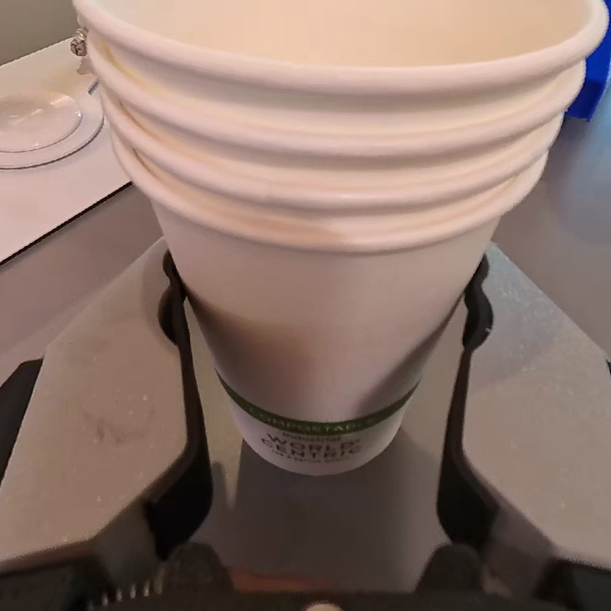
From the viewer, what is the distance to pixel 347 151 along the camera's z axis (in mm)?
61

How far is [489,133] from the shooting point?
0.207 ft

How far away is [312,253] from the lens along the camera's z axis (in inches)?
2.97

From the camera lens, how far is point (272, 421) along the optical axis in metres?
0.130

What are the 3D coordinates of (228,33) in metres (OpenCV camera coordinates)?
(-0.016, -0.060, 0.110)

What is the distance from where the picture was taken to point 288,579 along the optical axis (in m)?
0.173

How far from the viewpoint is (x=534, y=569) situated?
2.49 inches

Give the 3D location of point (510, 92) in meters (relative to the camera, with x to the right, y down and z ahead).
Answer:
(0.027, -0.027, 0.062)

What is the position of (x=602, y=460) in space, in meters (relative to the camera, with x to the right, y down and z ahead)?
(0.043, 0.022, 0.071)

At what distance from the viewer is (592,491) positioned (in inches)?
2.64

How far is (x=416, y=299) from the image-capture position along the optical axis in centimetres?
9.1

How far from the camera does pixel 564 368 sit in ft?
0.282
